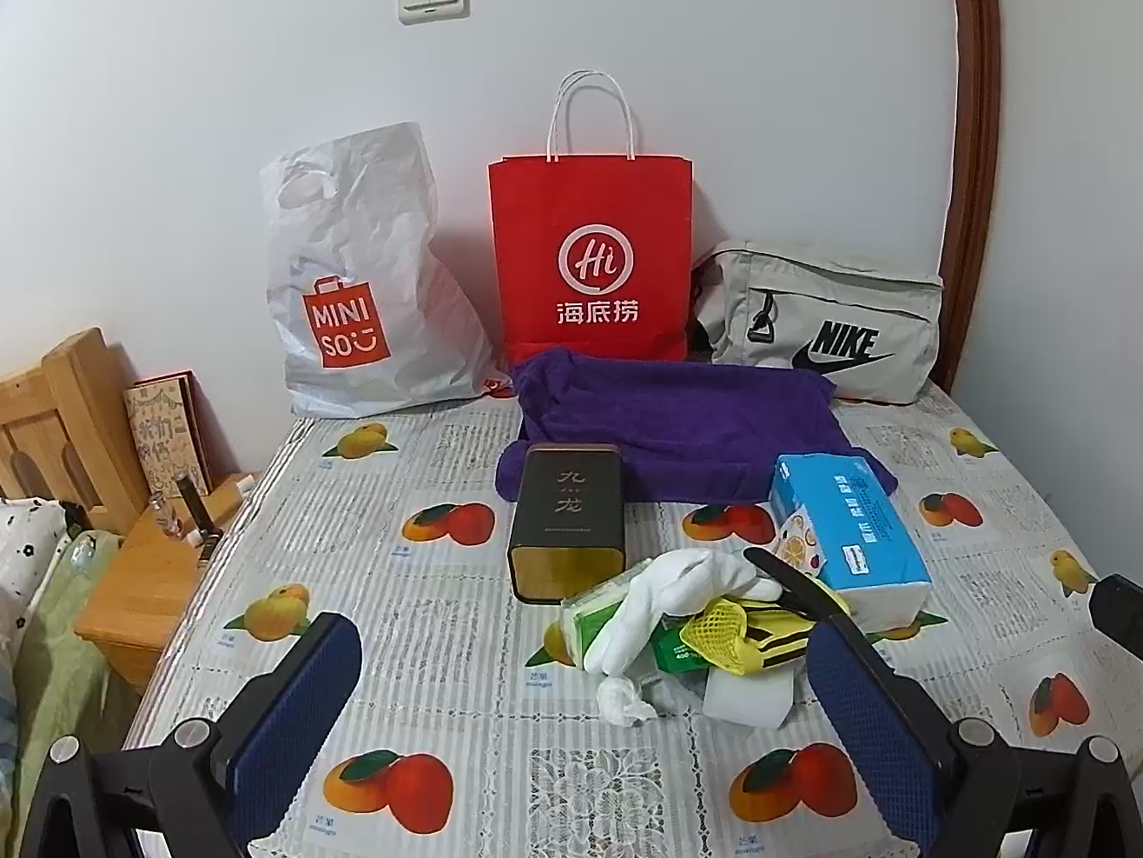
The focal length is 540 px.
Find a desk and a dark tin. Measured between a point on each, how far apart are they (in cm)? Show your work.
Desk: at (456, 697), depth ≈ 32.1 cm
Dark tin: at (566, 523), depth ≈ 36.9 cm
Gap across the image ≈ 13.3 cm
Depth gap = 36.9 - 32.1 = 4.8 cm
Total distance = √(gap across the image² + depth gap²) = √(13.3² + 4.8²) = 14.1 cm
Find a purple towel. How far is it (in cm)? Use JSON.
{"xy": [682, 417], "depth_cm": 59.0}
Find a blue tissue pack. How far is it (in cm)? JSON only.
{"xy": [851, 541], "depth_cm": 35.3}
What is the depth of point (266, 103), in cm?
50.3
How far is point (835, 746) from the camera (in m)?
0.282
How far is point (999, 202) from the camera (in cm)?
57.5
